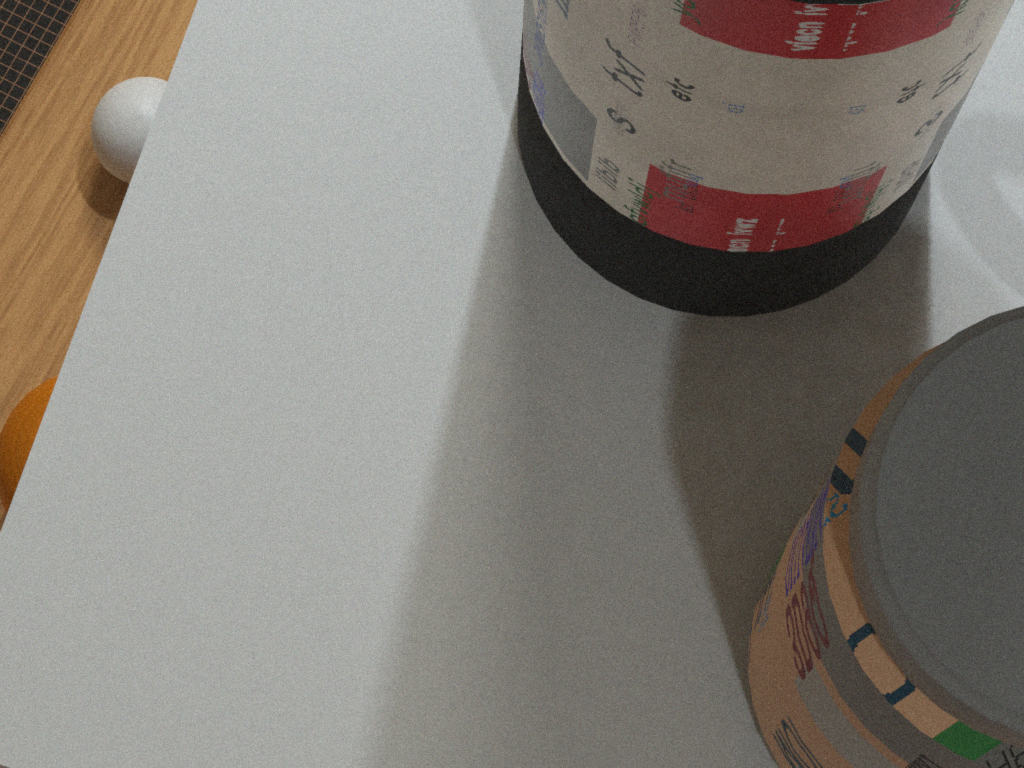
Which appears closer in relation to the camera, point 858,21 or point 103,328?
point 858,21

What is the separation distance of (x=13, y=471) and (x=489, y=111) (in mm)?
510

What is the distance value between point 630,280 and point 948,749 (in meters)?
0.146

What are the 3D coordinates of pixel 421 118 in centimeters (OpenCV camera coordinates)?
(-1.7, -4.9, 54.5)

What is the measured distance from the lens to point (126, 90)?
107.5cm

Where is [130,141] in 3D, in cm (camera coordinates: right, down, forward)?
(-13.7, -8.7, 107.0)

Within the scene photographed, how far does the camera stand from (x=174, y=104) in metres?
0.545

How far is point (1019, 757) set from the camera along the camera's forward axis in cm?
40.6

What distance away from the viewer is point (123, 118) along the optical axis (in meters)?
1.070

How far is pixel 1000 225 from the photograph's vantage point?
21.37 inches

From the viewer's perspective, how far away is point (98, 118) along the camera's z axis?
1.077m

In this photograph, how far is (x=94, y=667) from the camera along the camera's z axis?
20.41 inches

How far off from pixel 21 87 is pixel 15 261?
759mm

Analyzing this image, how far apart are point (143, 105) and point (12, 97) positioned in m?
0.784

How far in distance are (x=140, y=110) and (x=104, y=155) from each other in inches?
0.89

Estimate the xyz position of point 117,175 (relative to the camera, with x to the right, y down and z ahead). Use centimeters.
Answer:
(-14.3, -7.6, 108.3)

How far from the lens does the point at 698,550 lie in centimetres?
52.6

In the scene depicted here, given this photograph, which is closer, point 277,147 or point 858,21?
point 858,21

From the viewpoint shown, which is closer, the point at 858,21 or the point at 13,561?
the point at 858,21

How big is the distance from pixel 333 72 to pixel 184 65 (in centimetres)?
2.7

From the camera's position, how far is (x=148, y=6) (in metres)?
1.122
